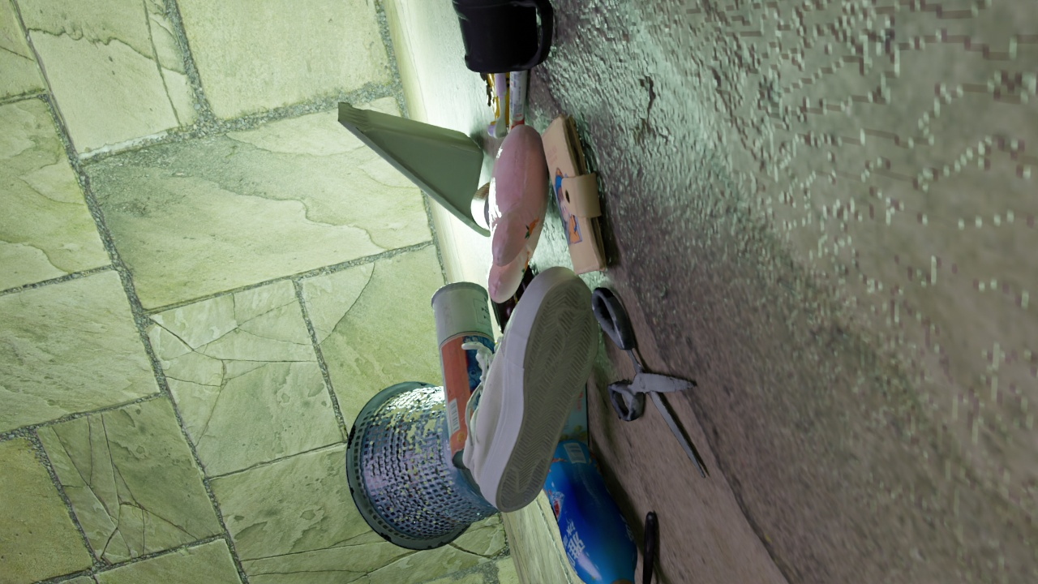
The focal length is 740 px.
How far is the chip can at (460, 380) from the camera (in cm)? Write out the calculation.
Opposite edges: (437, 289), (460, 467)
Physical span across the view ≈ 20.2 cm
Apparent span = √((460 − 437)² + (467 − 289)²) = 179 px
Depth = focal length × physical span ÷ apparent span = 740 × 20.2 ÷ 179 = 83.5 cm
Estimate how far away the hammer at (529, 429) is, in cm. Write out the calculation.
Opposite edges: (550, 333), (490, 501)
Physical span across the view ≈ 25.0 cm
Apparent span = √((550 − 490)² + (501 − 333)²) = 178 px
Depth = focal length × physical span ÷ apparent span = 740 × 25.0 ÷ 178 = 103.9 cm
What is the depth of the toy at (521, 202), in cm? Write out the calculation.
Opposite edges: (516, 124), (514, 293)
Physical span across the view ≈ 14.6 cm
Apparent span = √((516 − 514)² + (293 − 124)²) = 169 px
Depth = focal length × physical span ÷ apparent span = 740 × 14.6 ÷ 169 = 63.9 cm
